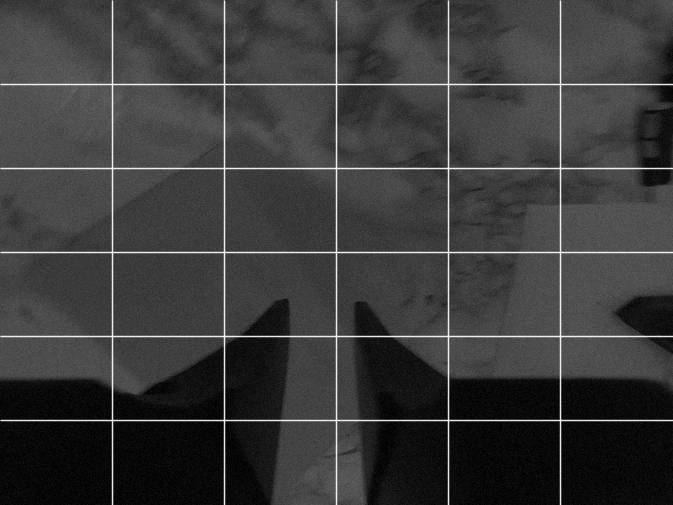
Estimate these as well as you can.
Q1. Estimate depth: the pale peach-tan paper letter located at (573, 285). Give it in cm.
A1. about 16.5 cm

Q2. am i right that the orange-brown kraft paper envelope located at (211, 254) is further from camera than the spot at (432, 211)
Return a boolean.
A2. false

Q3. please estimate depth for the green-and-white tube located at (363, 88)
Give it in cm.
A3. about 24.0 cm

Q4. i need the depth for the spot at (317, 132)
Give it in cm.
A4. about 24.9 cm

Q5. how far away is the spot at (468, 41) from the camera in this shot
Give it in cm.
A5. about 28.7 cm

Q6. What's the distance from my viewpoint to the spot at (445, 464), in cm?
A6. about 3.8 cm

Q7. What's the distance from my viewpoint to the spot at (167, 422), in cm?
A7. about 4.5 cm

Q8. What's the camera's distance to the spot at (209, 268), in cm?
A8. about 23.5 cm

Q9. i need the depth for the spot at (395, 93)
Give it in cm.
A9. about 26.9 cm

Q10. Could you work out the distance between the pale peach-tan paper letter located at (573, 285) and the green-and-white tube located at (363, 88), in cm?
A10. about 15.5 cm

